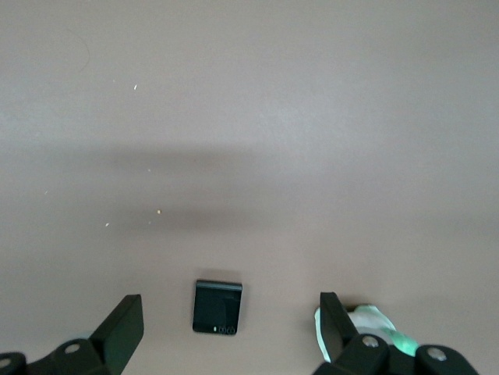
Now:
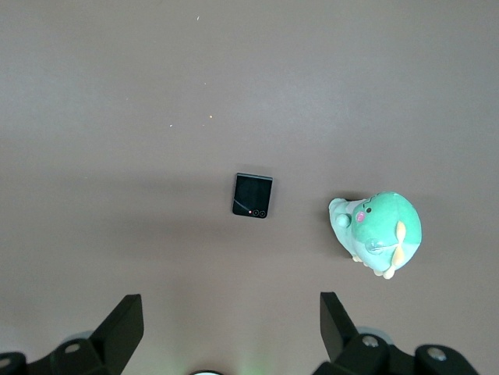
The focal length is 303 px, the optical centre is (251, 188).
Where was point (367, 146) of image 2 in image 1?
[361, 240]
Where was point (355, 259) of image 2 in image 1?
out of view
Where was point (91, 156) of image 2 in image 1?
[2, 266]
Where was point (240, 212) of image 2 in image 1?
[203, 330]
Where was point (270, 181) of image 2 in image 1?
[239, 290]
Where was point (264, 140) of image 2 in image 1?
[230, 238]
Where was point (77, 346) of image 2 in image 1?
on the gripper
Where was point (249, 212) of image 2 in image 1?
[214, 329]
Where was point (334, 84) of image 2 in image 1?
[316, 166]
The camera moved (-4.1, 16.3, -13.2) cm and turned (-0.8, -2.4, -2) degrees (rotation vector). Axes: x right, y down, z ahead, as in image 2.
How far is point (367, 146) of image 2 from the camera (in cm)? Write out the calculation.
In image 1: (361, 240)
Lens distortion: small
With the camera's turn undone = (361, 240) rotated by (0.8, 2.4, 2) degrees = (373, 241)
Shift in y = 241 − 146 = 95 px
Pixels from centre = 241 − 188 = 53 px
Depth = (focal length × move down − pixels from centre × move ahead) ÷ shift = (303 × 16.3 − 53 × (-13.2)) ÷ 95 = (4938.9 − (-699.6)) ÷ 95 = 5638.5 ÷ 95 = 59.4 cm
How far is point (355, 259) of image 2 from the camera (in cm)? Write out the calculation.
In image 1: out of view, so can't triangulate
Depth ≈ 60.1 cm
